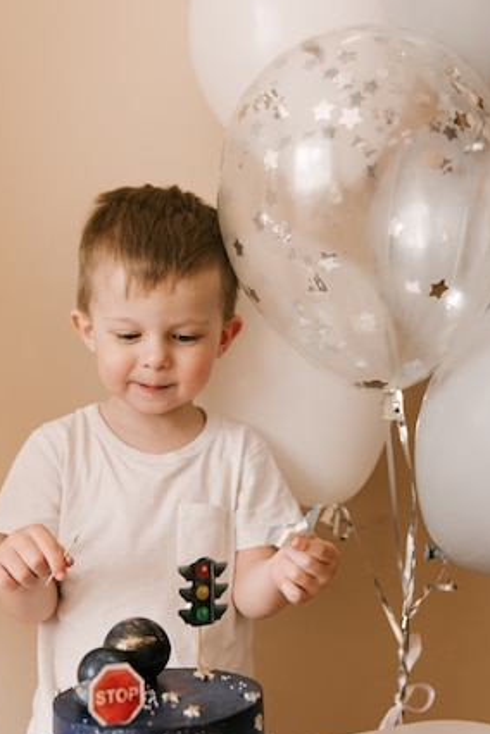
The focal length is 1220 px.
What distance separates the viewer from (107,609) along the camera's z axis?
1.19 metres

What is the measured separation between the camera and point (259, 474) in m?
1.26

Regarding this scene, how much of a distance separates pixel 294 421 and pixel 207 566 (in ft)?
1.30

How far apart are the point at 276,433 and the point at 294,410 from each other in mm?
33

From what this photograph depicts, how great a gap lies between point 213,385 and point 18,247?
0.26 m

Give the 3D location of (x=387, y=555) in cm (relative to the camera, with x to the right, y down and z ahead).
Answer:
(18, 24, 156)

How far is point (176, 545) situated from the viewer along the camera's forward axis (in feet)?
3.99

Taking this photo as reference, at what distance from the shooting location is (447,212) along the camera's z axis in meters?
1.01

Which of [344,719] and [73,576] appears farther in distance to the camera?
[344,719]

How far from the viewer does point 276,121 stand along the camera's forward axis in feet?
3.36

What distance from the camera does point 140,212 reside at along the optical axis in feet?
3.95

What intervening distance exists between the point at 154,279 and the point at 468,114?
1.08 ft

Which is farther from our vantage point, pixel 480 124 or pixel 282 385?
pixel 282 385

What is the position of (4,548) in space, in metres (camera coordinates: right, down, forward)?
(-0.20, 0.15, 1.02)

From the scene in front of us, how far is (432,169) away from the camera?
101 cm

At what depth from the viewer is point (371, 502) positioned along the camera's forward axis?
1.55 m

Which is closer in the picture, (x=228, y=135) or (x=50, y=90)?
(x=228, y=135)

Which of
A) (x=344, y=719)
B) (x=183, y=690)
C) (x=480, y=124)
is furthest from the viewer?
(x=344, y=719)

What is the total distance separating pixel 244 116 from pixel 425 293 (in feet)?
0.72

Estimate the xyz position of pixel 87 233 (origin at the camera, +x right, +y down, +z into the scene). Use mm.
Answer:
(-158, -133, 1225)

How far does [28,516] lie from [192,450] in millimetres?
179

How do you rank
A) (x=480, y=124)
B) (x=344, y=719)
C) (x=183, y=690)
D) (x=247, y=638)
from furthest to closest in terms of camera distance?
(x=344, y=719) > (x=247, y=638) > (x=480, y=124) > (x=183, y=690)

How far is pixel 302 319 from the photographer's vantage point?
3.47 feet
